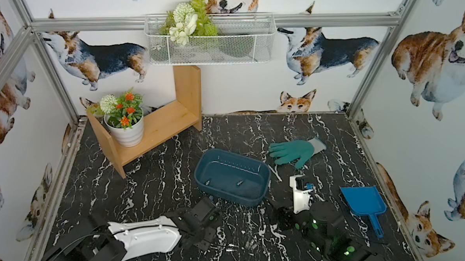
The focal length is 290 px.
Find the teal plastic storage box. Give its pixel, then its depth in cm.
(235, 178), 104.9 cm
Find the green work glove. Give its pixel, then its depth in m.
(284, 152), 1.098 m
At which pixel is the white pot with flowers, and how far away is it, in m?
(123, 116), 0.944 m
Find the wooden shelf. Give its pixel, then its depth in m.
(162, 124), 1.138 m
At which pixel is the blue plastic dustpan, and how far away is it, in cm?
(363, 201), 97.8 cm
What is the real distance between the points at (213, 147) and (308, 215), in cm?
49.7
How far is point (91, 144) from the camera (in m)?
1.15
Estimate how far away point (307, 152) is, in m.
1.10
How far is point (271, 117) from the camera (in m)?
1.25
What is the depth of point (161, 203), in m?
0.98
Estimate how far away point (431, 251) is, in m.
0.87
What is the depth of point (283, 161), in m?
1.08
